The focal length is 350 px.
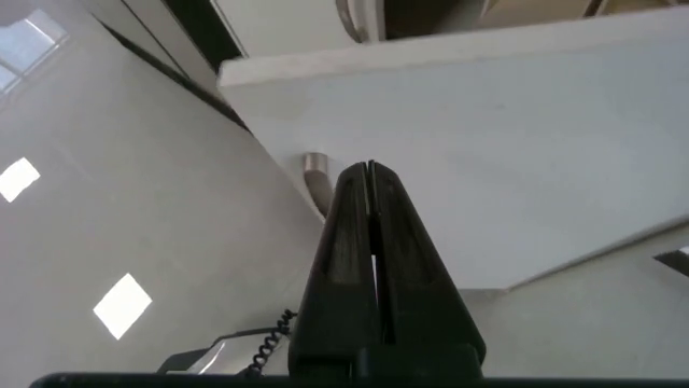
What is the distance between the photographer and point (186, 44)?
2.397 ft

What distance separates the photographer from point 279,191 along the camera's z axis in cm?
99.5

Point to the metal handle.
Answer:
(315,177)
